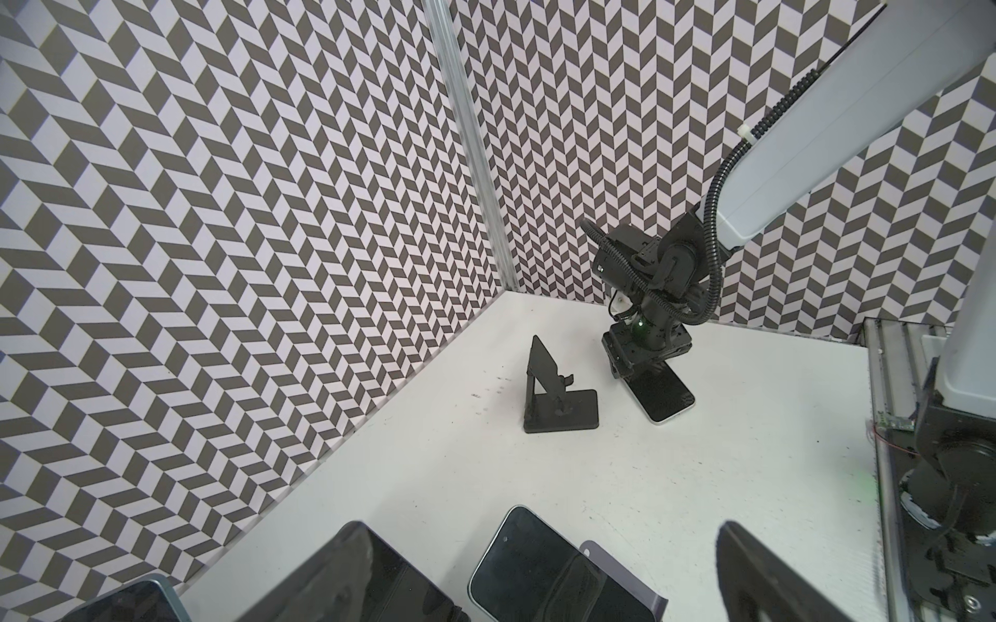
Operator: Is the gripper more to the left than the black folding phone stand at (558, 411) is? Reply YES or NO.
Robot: YES
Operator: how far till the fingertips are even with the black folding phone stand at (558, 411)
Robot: about 13.5 inches
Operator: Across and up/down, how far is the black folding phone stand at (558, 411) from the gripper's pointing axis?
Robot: 1.5 inches right and 8.8 inches down
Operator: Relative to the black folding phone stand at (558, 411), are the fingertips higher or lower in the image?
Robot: lower
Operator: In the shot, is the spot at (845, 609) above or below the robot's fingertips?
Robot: below
